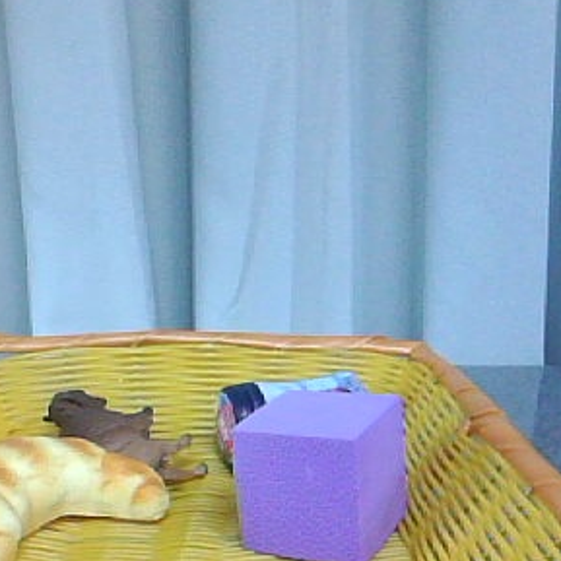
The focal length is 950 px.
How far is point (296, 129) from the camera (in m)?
0.689
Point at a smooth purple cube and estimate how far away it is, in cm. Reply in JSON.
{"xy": [319, 455], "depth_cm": 40.3}
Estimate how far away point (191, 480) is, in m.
0.512
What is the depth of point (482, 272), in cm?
73.2
